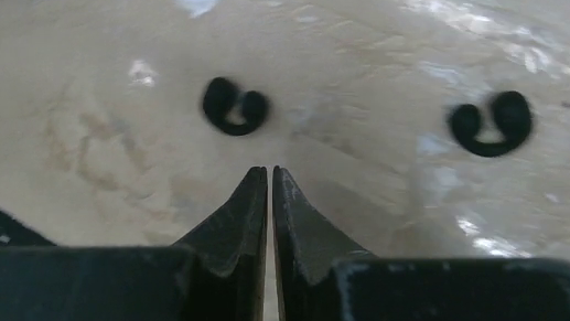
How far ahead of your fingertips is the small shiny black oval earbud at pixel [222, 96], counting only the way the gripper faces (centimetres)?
3.9 centimetres
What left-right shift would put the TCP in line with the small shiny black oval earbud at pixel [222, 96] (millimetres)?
left: 19 millimetres
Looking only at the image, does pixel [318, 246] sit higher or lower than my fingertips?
lower
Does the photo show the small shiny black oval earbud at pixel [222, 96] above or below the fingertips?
above
